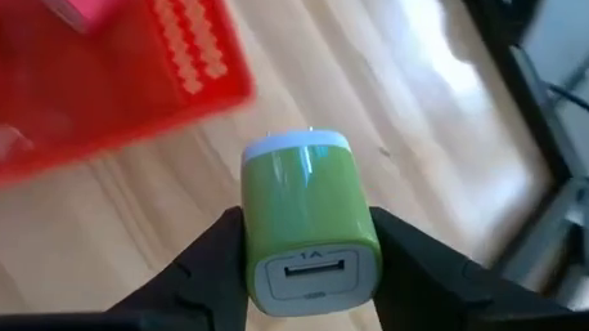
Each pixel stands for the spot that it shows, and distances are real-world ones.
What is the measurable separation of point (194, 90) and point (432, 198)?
0.186 m

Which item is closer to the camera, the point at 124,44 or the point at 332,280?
the point at 332,280

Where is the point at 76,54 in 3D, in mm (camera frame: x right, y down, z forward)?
(-106, -54, 195)

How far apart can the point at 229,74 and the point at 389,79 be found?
14.6 cm

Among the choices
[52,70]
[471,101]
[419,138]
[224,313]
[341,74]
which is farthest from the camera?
[471,101]

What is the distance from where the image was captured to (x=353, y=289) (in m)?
0.091

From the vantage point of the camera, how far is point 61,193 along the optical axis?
18.9cm

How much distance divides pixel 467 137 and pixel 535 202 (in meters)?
0.092

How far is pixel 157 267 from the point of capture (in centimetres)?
20.7

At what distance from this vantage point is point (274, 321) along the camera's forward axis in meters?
0.236

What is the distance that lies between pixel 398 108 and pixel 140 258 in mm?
192

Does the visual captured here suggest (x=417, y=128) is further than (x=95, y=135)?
Yes

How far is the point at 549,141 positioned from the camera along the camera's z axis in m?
0.354

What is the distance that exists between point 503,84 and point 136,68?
0.290m

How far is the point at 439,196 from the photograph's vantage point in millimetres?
303

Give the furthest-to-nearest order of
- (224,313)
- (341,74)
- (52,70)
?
1. (341,74)
2. (52,70)
3. (224,313)

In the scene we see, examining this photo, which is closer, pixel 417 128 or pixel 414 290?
pixel 414 290

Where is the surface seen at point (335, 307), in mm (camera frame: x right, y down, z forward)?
(9, 31, 94)

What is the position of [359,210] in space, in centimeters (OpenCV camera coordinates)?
(1.3, 0.9, 8.8)

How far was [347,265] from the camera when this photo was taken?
86mm

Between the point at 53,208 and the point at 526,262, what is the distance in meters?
0.316

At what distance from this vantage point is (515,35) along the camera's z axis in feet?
1.064

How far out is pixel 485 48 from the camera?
34.1cm
